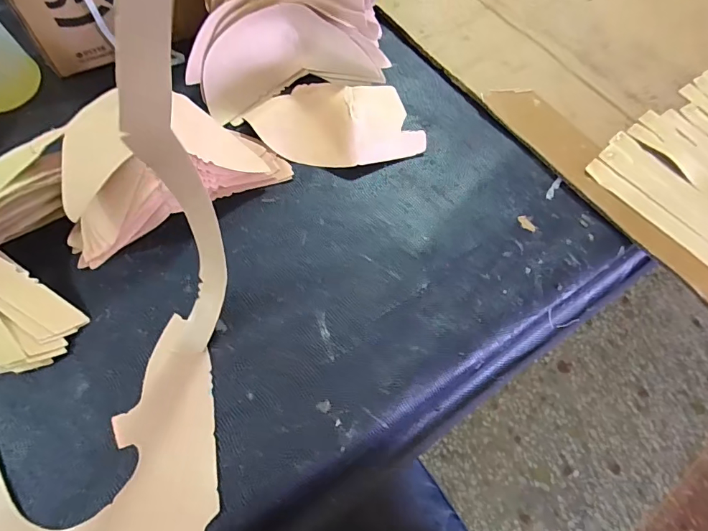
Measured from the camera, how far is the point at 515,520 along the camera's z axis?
946mm

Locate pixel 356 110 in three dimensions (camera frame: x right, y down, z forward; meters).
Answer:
(0.002, -0.120, 0.330)

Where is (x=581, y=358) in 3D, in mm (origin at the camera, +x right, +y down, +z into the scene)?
(596, 243, 1114)

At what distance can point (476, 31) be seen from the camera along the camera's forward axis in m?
0.414

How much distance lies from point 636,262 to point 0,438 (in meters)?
0.474

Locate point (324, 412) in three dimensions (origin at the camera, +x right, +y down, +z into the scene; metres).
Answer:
(-0.018, 0.091, 0.265)

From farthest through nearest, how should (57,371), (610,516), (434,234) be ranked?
(610,516), (434,234), (57,371)

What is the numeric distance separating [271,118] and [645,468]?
1194mm

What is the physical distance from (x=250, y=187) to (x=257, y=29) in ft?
0.438

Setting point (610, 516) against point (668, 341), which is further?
point (668, 341)

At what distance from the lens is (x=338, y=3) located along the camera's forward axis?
0.333 metres

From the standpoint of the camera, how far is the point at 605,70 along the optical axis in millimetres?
404

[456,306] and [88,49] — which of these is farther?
[88,49]

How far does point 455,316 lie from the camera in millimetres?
298

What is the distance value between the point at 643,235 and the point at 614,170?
0.060m

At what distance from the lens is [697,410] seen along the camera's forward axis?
108.6 centimetres

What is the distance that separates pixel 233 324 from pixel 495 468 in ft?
3.035

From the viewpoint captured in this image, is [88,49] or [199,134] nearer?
[199,134]

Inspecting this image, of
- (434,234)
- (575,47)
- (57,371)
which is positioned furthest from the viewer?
(575,47)

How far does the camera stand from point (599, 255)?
327mm

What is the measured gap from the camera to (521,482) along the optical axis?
985mm

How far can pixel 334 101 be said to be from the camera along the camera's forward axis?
33.3 centimetres

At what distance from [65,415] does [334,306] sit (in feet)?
0.579
